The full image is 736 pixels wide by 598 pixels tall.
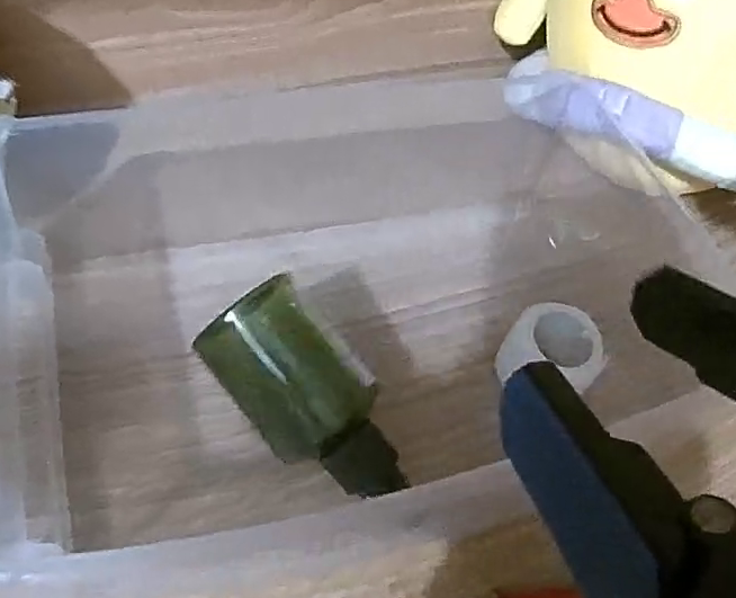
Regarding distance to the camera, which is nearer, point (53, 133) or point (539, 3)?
point (53, 133)

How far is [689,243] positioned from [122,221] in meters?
0.230

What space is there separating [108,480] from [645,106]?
26.9cm

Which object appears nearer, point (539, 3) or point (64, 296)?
point (64, 296)

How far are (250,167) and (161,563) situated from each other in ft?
0.557

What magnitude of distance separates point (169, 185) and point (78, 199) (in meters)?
0.037

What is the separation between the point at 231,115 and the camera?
245mm

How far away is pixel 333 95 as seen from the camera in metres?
0.256

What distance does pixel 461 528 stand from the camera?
0.235 metres

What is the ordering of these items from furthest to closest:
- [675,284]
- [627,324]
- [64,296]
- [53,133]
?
1. [627,324]
2. [64,296]
3. [53,133]
4. [675,284]

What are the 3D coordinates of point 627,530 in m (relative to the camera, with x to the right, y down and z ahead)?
(0.033, 0.030, 0.080)

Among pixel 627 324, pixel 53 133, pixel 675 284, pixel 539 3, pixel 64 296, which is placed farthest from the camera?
pixel 539 3

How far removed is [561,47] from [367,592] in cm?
27.8

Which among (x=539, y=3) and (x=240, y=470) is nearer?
(x=240, y=470)

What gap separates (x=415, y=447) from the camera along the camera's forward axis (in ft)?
0.851

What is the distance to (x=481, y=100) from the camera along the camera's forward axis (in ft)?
0.945

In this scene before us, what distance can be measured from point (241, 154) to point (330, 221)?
0.212 ft

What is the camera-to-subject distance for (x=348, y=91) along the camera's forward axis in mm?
259

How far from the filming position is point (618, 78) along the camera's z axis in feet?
1.006

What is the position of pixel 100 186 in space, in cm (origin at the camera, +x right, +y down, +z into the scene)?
(-10.4, -4.3, 25.3)

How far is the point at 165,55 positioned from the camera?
32.9 cm

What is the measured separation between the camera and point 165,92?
0.346 meters

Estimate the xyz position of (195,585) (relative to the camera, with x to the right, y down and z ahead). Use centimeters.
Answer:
(-5.1, 9.4, 20.5)
